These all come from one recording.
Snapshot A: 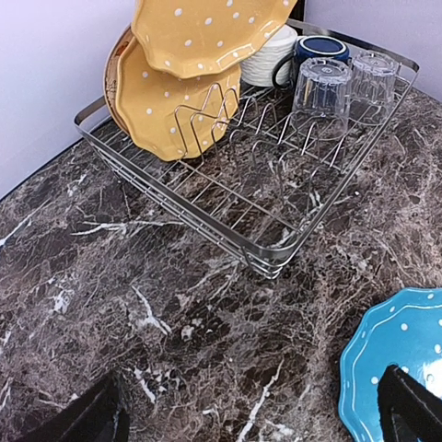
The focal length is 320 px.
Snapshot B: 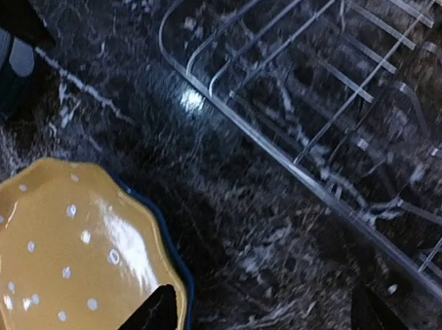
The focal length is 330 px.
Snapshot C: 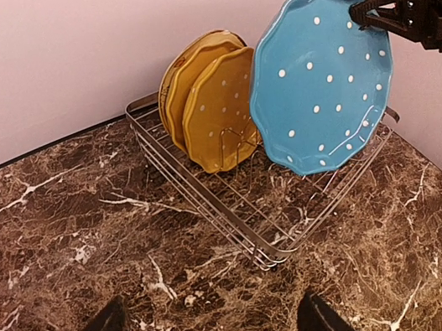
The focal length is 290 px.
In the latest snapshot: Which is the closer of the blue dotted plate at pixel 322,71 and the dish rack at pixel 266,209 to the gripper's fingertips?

The blue dotted plate

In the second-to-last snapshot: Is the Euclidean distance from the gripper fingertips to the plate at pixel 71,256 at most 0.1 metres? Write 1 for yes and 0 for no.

0

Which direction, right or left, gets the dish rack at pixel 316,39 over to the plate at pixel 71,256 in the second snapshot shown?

Left

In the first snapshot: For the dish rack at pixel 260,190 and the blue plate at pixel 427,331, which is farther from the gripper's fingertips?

The dish rack

